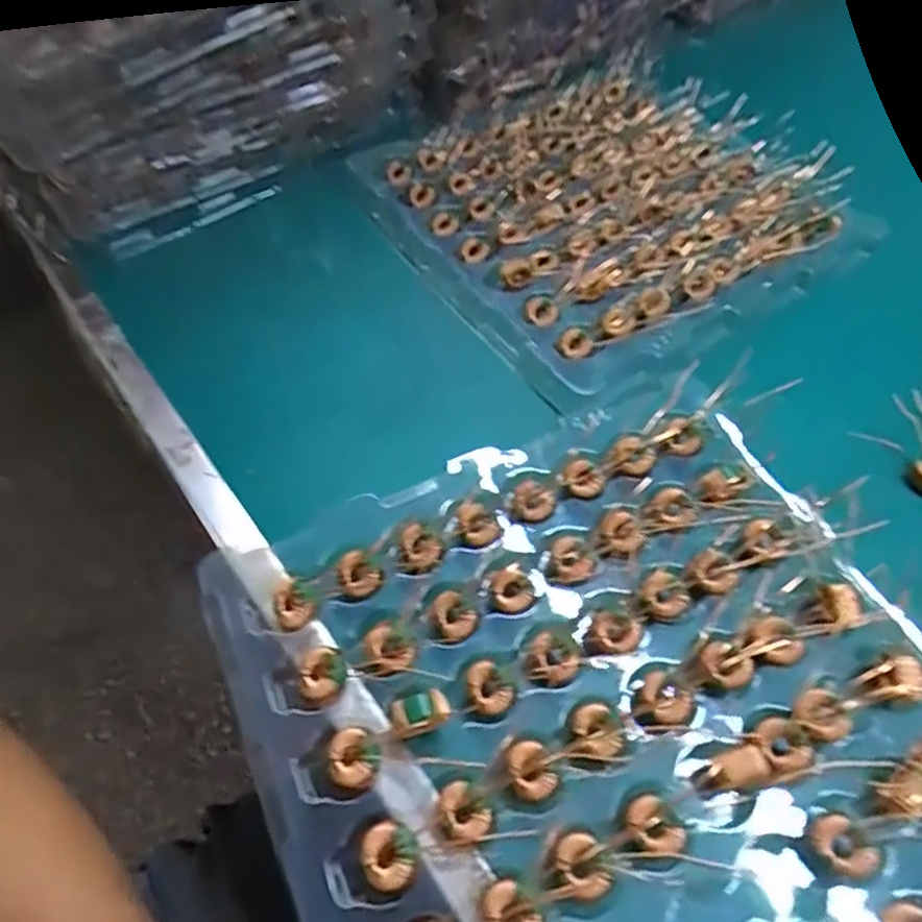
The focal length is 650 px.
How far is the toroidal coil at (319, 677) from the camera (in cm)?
28.0
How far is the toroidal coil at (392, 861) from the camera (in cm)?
24.5
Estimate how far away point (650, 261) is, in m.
0.482
